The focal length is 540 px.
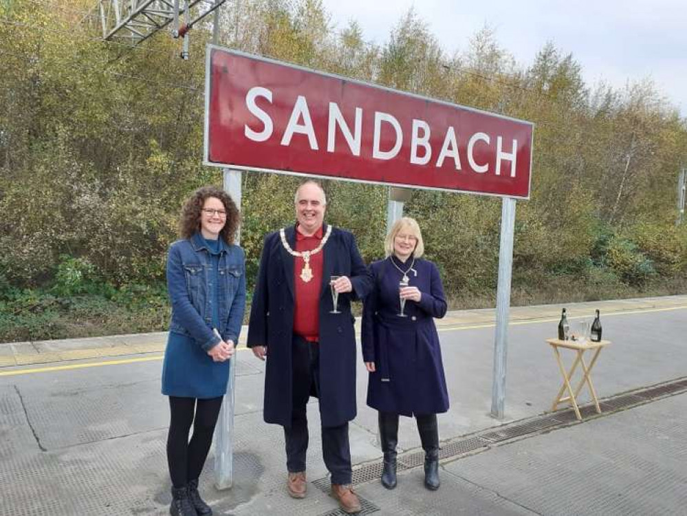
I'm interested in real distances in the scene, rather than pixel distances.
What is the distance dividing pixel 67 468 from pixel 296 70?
2.85 m

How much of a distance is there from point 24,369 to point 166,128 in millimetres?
6742

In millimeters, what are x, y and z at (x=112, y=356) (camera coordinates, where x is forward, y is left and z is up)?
(6488, 2770, -1183)

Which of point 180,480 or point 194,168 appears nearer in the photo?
point 180,480

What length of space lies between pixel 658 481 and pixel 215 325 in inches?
122

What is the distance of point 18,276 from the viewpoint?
9.13 metres

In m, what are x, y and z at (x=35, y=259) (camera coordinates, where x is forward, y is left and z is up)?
(9.00, 5.12, -0.03)

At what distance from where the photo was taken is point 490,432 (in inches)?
175

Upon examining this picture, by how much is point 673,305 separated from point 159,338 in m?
13.4

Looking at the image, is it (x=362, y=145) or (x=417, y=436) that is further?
(x=417, y=436)

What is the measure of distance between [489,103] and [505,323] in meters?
15.2

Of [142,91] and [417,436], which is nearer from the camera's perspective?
[417,436]

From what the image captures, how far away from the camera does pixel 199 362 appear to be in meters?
2.70

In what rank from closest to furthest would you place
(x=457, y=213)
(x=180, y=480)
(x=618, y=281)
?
(x=180, y=480), (x=457, y=213), (x=618, y=281)

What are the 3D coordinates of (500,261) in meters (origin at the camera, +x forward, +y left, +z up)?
(4.66, -1.36, -0.03)

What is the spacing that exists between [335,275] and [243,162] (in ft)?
2.67

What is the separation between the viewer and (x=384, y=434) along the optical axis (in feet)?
11.2

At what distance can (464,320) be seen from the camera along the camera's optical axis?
33.5 feet

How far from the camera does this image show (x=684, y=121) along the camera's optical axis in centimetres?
2733

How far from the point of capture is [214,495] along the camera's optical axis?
3135 millimetres

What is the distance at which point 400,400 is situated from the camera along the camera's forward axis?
3.30 meters

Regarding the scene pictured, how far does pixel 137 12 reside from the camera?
926 cm

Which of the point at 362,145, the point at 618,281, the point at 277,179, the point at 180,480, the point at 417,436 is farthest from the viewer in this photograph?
the point at 618,281
